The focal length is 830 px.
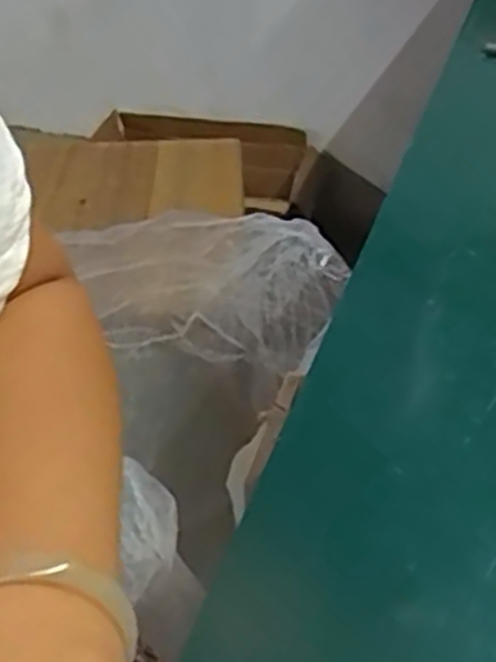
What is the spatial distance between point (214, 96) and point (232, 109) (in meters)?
0.051

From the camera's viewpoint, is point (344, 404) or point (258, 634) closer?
point (258, 634)

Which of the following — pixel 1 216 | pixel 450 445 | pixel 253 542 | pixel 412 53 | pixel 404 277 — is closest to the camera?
pixel 1 216

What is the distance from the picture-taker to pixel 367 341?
17.00 inches

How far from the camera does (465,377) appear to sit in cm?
41.7

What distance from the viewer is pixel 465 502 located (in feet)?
1.160

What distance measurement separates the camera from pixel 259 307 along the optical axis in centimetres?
66.7

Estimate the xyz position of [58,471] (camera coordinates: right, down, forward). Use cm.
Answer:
(-6.1, 4.5, 27.6)

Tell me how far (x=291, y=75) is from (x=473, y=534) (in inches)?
60.90

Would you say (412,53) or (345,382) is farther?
(412,53)

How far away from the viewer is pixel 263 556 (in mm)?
331

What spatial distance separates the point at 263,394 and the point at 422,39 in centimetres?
105.1

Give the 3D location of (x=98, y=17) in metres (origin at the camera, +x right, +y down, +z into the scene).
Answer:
(-0.289, -0.606, 1.584)

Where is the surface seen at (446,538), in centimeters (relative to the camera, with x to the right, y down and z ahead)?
(8.2, 8.4, 34.1)

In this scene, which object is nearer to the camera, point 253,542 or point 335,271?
point 253,542

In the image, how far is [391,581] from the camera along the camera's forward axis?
32.8 cm

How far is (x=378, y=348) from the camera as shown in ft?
1.407

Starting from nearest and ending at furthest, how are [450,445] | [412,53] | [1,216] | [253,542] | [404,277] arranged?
[1,216], [253,542], [450,445], [404,277], [412,53]

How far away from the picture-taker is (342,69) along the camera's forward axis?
5.503ft

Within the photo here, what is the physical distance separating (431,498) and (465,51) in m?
0.555

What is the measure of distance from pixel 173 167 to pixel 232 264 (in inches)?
16.52

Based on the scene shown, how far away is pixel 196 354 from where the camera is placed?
0.719 meters

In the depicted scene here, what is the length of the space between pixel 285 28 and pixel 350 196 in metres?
0.410
